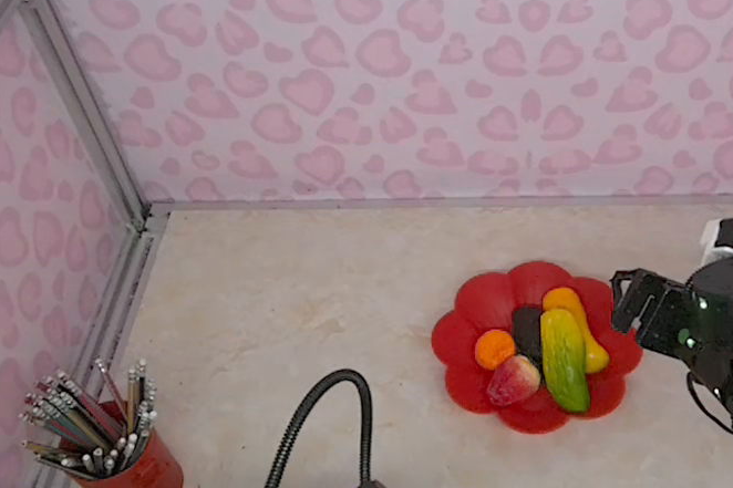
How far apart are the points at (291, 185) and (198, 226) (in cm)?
14.7
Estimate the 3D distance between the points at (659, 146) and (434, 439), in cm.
53.6
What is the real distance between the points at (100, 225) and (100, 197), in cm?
4.0
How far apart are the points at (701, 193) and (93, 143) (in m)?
0.884
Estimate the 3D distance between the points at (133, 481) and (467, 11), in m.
0.668
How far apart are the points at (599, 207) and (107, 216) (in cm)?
72.2
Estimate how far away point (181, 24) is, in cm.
104.3
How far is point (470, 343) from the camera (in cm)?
103.3
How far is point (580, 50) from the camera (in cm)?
108.0
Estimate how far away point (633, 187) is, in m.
1.263
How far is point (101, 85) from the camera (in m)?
1.105
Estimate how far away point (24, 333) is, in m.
1.004
